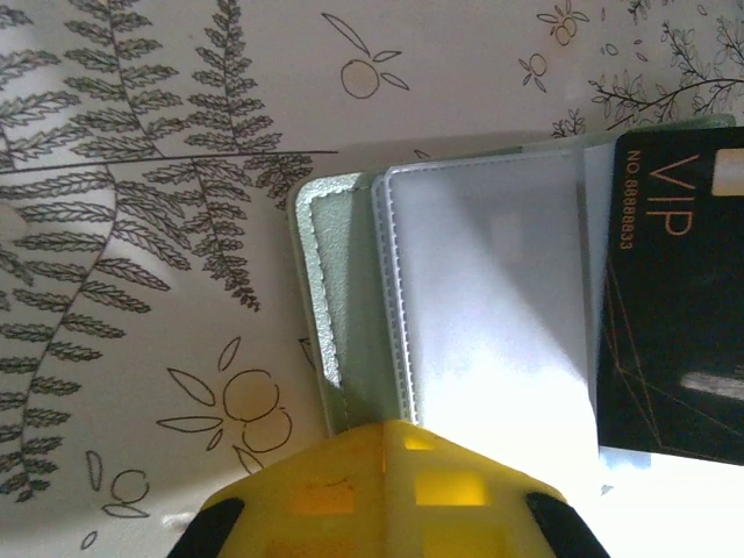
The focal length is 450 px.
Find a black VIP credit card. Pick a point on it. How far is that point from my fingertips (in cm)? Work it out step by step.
Where the fingertips would meet: pixel (384, 445), depth ≈ 9.4 cm
Black VIP credit card: pixel (670, 383), depth ≈ 10.8 cm
Forward = object depth − fingertip depth = 10.8 − 9.4 = 1.4 cm
Right of the fingertips ≈ 6.9 cm
Down from the fingertips ≈ -0.9 cm
Total distance = √(forward² + right² + down²) = √(1.4² + 6.9² + (-0.9)²) = 7.1 cm
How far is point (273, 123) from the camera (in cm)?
8.5
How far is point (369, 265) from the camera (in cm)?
8.9
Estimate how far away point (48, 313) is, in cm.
7.0
